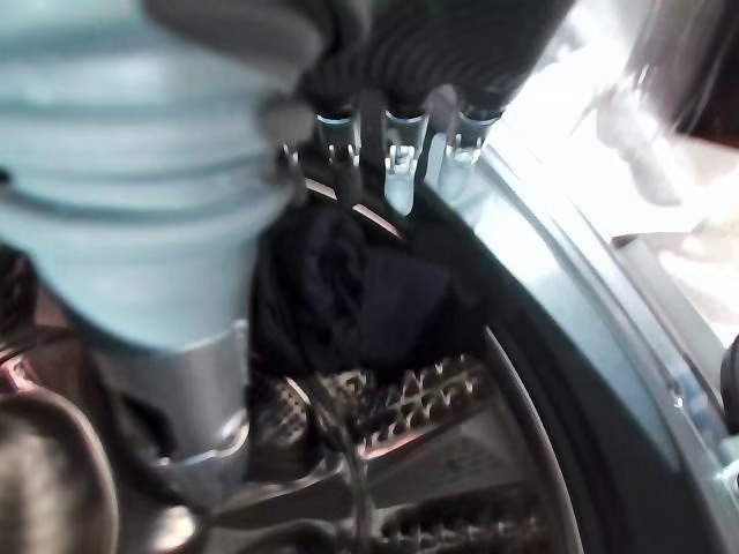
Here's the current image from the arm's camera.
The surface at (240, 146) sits 6.2 centimetres from the camera.
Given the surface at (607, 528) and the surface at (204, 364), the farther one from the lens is the surface at (607, 528).
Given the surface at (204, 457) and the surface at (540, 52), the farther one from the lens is the surface at (204, 457).
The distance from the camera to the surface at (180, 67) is 4.8 centimetres.
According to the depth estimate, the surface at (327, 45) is 5.9 centimetres from the camera.
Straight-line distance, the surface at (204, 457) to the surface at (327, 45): 13.0 centimetres.
